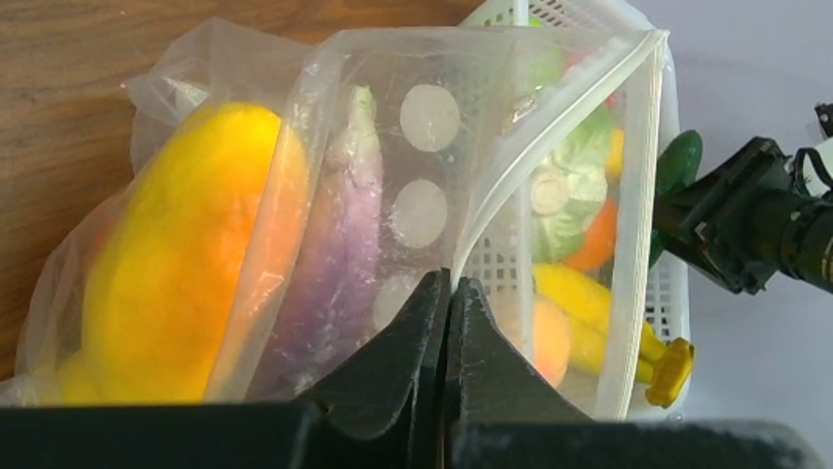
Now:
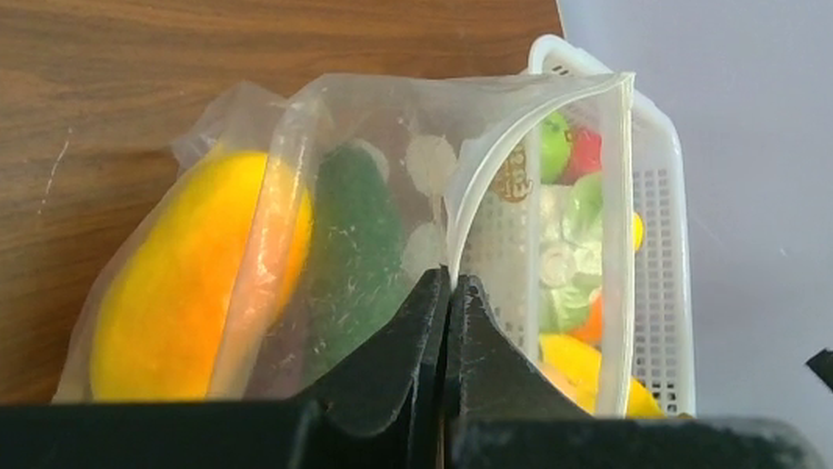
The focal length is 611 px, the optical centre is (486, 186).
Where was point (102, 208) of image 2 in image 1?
[41, 146]
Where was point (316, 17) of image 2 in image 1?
out of view
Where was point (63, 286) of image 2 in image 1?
[3, 235]
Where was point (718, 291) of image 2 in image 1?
hidden
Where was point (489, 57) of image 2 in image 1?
out of view
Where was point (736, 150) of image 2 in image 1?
[731, 67]
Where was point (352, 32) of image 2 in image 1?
out of view
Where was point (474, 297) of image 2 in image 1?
on the gripper
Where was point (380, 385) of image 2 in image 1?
on the gripper
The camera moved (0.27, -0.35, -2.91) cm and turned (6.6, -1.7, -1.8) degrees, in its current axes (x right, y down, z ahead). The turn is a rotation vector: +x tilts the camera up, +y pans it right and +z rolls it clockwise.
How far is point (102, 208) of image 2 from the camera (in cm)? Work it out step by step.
Same point in image 1: (41, 146)
Lens distortion: small
With the camera's turn undone = (41, 146) rotated by (-6.6, 1.7, 1.8) degrees = (69, 203)
Parallax in x = 69 − 102 = -33 px
Pixels from centre = 69 − 486 = -417 px
Depth = (focal length × move right − pixels from centre × move ahead) / parallax = (611 × 0.27 − (-417) × (-2.91)) / (-33) = (164.97 − 1213.47) / (-33) = -1048.5 / (-33) = 31.8 cm
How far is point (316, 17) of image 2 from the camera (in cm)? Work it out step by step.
Same point in image 1: out of view, so can't triangulate
Depth by eye ≈ 42.8 cm
